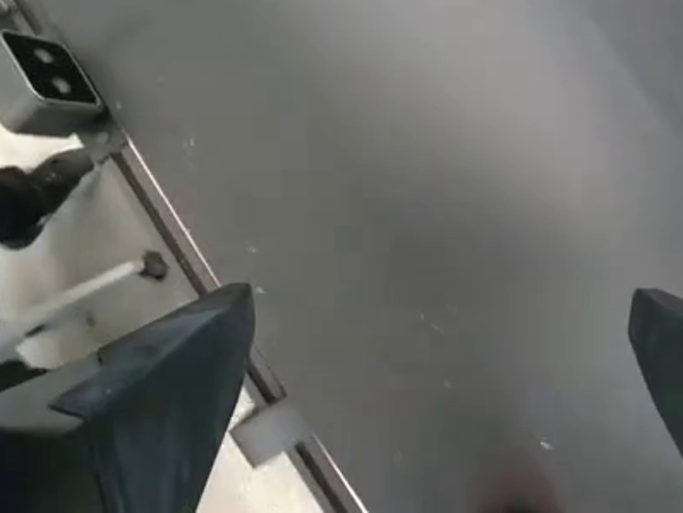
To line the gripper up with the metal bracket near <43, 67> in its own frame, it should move 188 mm left and 23 mm up.
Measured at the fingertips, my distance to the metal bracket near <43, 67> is 270 mm.
